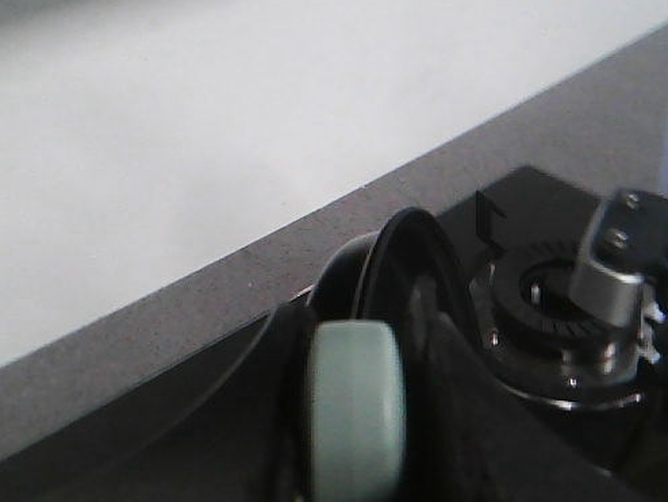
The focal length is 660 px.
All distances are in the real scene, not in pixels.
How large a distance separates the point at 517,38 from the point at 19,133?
1.780ft

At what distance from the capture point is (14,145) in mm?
491

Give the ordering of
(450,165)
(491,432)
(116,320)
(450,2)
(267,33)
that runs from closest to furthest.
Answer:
(491,432) → (267,33) → (116,320) → (450,2) → (450,165)

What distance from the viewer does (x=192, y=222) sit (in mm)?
617

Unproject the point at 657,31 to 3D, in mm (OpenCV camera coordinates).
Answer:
(468, -316, 925)

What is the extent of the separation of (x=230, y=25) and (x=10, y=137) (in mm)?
187

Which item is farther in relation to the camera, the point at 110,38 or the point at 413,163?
the point at 413,163

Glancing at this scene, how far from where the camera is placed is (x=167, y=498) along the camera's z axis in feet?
0.204

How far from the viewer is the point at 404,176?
74.1 cm

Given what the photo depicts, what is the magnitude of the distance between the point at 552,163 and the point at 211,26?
1.310 ft

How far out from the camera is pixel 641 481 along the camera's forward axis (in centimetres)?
31.4

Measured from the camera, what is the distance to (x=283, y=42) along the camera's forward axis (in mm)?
578

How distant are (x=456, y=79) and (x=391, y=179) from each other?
134 millimetres

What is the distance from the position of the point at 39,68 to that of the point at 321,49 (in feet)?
0.792

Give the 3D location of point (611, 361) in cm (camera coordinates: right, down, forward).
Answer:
(19.7, 7.8, 47.0)

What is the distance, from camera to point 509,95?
79.8cm

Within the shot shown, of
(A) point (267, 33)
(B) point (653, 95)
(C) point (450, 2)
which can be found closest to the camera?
(A) point (267, 33)

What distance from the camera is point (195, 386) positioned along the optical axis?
531 millimetres

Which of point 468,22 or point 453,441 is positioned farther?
point 468,22

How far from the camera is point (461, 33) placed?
70.1cm

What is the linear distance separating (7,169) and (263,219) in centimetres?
23.9

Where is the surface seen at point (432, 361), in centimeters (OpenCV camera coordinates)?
(1.5, 1.6, 9.9)

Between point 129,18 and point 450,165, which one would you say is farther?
point 450,165
